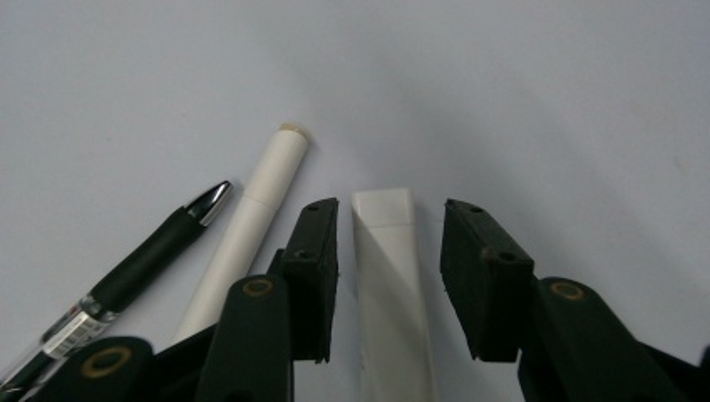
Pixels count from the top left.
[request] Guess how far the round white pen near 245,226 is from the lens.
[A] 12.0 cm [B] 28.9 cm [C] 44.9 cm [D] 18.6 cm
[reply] [A]
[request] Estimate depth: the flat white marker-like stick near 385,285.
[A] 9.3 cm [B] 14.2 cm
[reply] [A]
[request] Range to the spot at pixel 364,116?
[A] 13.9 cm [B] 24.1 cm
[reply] [A]
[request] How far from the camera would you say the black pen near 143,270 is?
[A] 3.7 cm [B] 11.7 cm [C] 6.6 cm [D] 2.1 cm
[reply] [B]
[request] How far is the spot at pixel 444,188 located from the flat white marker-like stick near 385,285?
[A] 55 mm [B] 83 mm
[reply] [A]
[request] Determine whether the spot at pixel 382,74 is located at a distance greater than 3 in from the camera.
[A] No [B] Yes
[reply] [B]
